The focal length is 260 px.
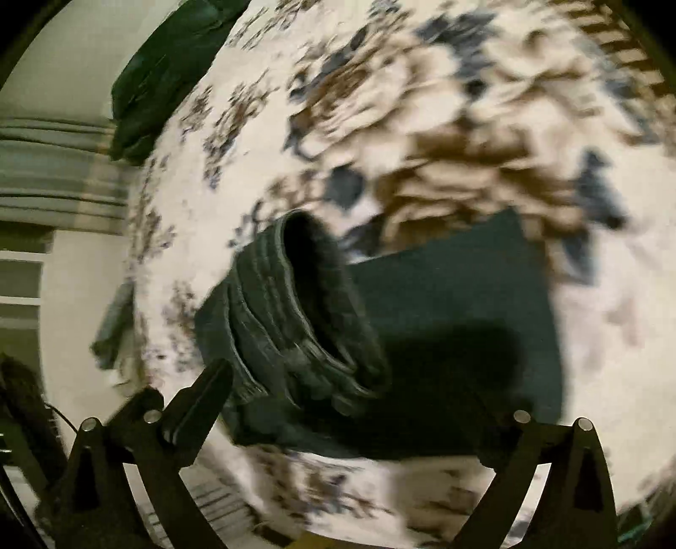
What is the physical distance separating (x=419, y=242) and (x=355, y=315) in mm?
70

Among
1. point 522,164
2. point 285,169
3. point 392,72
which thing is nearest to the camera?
point 522,164

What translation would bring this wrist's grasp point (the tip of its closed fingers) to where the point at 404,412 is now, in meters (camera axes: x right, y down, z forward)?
(0.048, 0.056, 0.038)

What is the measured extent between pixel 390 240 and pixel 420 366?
9.3cm

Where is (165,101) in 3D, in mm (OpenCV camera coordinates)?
(-625, -669, 612)

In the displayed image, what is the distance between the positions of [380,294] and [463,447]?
13.0 centimetres

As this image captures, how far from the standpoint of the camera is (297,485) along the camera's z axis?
9.68 inches

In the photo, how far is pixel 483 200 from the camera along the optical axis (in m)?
0.15

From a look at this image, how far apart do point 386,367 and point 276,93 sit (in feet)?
1.19

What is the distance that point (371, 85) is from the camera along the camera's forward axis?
199 millimetres

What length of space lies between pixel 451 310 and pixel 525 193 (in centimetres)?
9.4

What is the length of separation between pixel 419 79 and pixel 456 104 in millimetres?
48

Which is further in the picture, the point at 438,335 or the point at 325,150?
the point at 325,150

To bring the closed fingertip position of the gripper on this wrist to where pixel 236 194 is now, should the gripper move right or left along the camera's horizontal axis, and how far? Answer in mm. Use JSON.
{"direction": "left", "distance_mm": 135}

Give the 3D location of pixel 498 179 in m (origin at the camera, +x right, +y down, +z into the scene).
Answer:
(0.109, -0.070, 0.140)

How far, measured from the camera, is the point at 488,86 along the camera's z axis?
0.442 feet

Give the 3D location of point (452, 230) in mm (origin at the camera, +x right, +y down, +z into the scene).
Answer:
(78, -36, 160)

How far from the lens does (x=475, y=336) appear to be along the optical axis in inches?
5.65

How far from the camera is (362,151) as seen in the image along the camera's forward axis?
204mm

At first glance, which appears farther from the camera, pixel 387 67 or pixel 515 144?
pixel 387 67

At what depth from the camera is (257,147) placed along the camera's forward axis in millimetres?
295

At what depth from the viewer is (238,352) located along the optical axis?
25.2 cm

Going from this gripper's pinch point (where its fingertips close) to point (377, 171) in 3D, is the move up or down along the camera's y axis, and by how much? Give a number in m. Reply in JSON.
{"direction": "up", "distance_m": 0.128}

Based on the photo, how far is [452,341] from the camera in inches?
5.99

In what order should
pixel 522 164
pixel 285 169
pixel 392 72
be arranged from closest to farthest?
pixel 522 164, pixel 392 72, pixel 285 169

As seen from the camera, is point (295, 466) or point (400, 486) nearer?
point (400, 486)

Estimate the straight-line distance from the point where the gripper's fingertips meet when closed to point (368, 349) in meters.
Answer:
0.06
